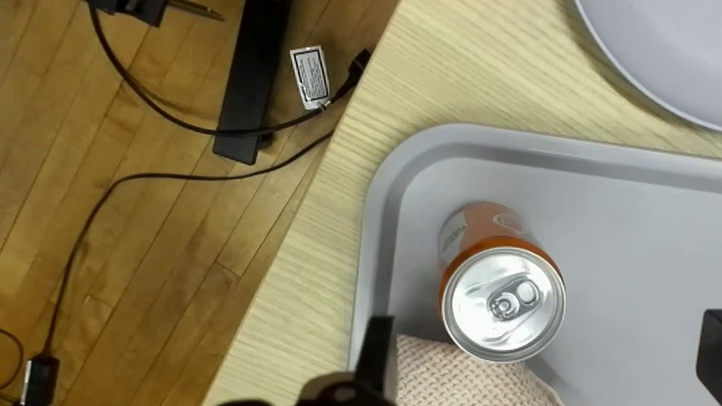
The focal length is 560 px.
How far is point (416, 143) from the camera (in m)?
0.311
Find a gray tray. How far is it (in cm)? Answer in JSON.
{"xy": [665, 228], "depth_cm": 34.1}
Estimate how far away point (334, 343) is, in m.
0.363
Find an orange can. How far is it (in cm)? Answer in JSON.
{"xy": [504, 297], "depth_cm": 24.3}
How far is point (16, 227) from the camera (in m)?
1.076
